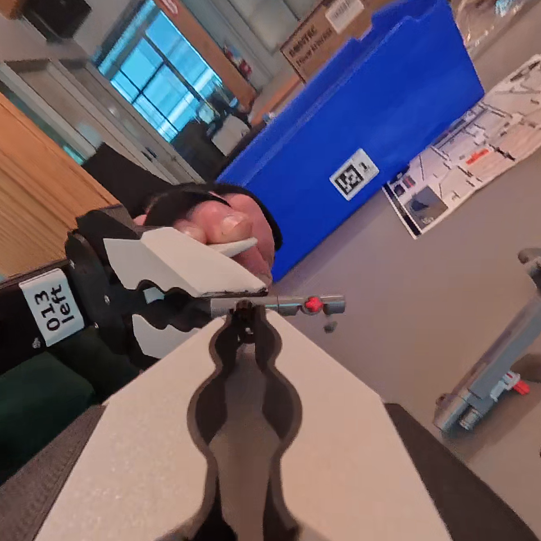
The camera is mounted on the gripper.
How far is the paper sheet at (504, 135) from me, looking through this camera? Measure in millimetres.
Roughly 387 mm.
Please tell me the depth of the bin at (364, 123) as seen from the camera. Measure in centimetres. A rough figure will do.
Roughly 46 cm.
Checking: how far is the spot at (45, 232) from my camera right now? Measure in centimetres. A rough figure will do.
71 cm, roughly.
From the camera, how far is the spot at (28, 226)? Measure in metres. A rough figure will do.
About 0.70 m.
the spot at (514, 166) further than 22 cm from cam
Yes.
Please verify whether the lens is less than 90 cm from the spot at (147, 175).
No.
